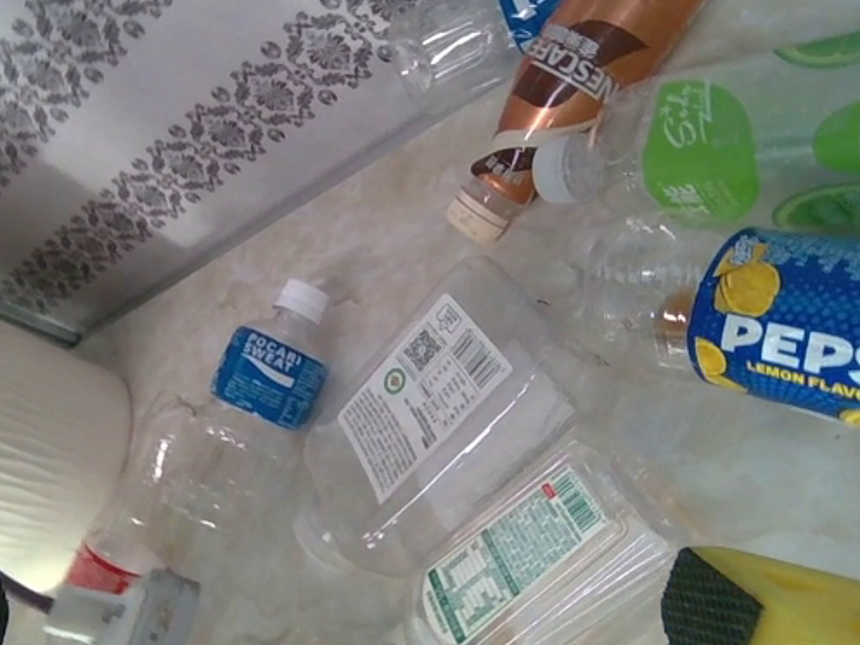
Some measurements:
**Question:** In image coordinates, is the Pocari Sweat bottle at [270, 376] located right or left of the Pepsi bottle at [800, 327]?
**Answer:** left

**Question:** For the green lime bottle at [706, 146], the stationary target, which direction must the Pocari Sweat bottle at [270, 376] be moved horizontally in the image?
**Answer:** right

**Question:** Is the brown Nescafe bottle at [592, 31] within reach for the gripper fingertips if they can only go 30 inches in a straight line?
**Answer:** Yes

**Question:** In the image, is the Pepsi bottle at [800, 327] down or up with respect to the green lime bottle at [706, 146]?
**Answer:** down

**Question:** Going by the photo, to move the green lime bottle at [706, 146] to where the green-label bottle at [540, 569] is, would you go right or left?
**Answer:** left

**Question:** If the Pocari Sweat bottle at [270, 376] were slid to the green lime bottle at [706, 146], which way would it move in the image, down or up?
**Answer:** up

